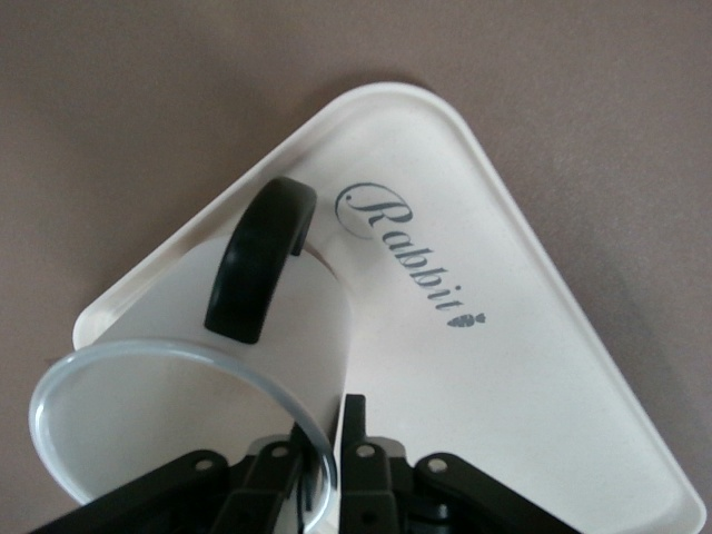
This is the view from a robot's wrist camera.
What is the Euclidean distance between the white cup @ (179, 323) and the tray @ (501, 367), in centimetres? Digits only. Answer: 15.3
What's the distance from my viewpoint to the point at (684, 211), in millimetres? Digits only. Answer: 169
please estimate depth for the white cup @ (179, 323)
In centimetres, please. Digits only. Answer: 11.1
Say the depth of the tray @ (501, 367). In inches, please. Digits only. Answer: 8.1
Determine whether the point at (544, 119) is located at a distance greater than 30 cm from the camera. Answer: Nope.
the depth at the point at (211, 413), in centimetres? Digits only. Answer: 16.9
